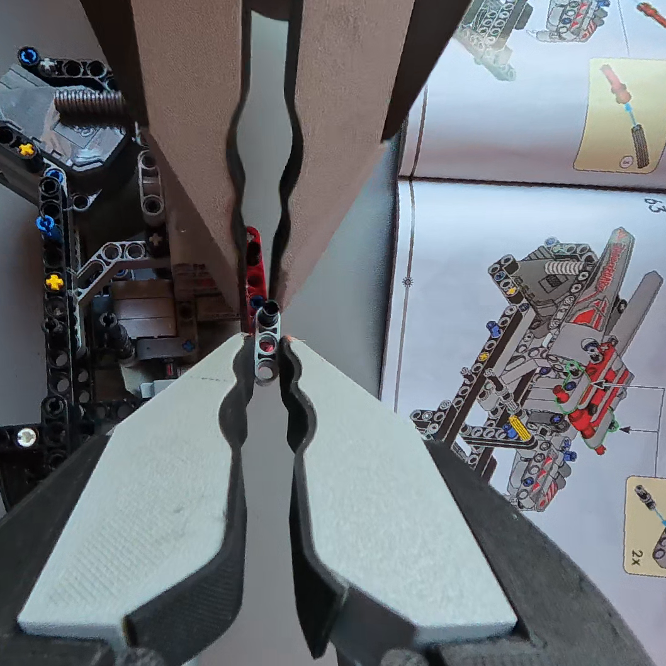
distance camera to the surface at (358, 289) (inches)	8.6
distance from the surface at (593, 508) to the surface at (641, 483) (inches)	0.8
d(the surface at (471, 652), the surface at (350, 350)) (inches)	6.1
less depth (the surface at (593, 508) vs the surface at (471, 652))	surface at (471, 652)
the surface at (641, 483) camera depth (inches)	8.2
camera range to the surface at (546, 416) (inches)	8.3
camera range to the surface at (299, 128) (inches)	5.3
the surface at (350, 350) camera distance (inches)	8.4
